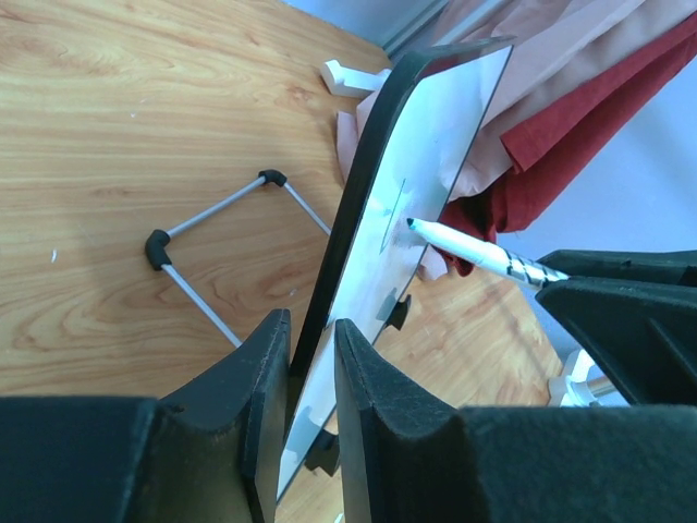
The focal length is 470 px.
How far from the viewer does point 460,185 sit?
482 mm

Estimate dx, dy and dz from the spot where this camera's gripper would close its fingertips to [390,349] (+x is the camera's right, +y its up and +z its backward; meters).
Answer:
(0.047, -0.055, -0.259)

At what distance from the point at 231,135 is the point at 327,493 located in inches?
10.67

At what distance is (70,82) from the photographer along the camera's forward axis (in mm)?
273

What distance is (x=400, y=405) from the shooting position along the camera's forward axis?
0.078m

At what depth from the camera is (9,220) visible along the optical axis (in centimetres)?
20.9

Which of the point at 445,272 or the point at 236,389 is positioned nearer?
the point at 236,389

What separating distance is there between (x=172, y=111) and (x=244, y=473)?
12.75 inches

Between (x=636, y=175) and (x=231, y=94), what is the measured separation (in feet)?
2.066

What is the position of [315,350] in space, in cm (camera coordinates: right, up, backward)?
(-0.9, -2.4, -12.7)

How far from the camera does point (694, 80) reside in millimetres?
684

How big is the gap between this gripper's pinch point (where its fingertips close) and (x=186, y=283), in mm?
147

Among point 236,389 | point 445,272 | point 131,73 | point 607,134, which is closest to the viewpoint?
point 236,389

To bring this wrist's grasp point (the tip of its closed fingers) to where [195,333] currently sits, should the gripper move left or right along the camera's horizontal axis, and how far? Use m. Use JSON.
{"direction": "left", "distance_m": 0.075}

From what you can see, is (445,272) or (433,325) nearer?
(433,325)

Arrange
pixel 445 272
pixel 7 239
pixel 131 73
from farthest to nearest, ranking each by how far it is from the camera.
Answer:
pixel 445 272
pixel 131 73
pixel 7 239

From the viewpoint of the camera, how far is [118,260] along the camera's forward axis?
9.61 inches

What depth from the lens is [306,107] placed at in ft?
1.638

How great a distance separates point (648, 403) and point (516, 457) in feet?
0.633

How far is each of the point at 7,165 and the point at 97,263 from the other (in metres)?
0.064

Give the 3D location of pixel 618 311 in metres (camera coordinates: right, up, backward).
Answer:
(0.094, -0.017, -0.172)

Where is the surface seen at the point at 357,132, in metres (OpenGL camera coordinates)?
(0.009, 0.141, -0.518)

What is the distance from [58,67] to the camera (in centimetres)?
27.2

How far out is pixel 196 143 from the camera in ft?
1.107

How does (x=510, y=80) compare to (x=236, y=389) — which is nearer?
(x=236, y=389)

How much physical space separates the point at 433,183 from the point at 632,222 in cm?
68.8

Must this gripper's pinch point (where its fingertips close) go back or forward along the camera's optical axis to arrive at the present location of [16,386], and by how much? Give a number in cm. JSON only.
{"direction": "forward", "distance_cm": 3.3}
